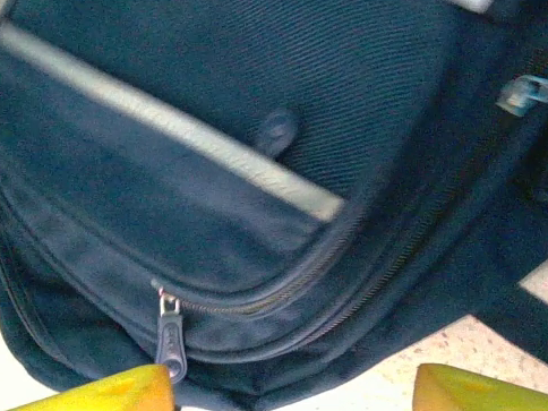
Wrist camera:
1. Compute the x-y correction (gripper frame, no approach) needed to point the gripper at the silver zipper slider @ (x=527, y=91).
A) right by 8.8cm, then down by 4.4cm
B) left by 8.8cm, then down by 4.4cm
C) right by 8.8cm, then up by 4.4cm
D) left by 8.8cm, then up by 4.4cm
C
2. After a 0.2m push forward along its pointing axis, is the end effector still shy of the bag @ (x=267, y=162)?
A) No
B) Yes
A
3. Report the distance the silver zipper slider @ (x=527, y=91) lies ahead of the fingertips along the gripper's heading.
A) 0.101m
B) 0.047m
A
